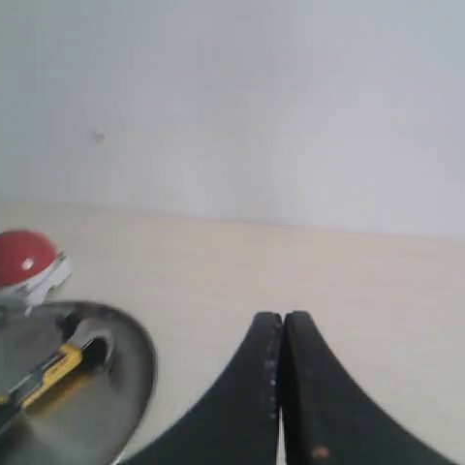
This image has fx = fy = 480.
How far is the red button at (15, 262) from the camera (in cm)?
60.2
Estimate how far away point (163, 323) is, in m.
0.55
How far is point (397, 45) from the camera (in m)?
0.53
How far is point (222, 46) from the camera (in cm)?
58.1
